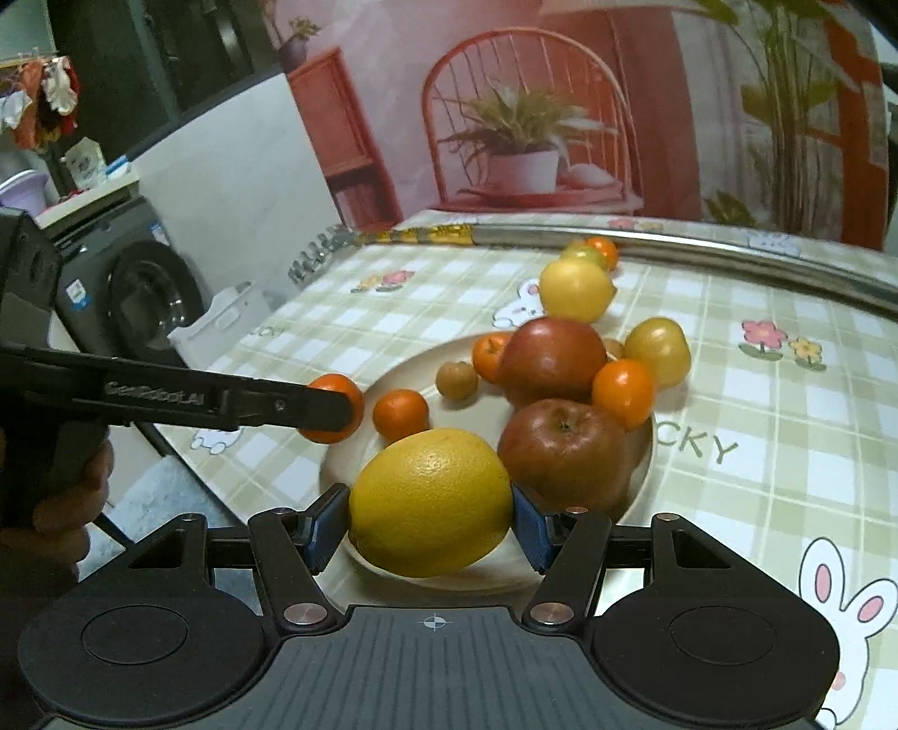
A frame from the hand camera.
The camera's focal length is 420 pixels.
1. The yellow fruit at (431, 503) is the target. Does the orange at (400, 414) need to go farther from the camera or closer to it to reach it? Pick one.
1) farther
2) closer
2
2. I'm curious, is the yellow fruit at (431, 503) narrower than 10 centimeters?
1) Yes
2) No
1
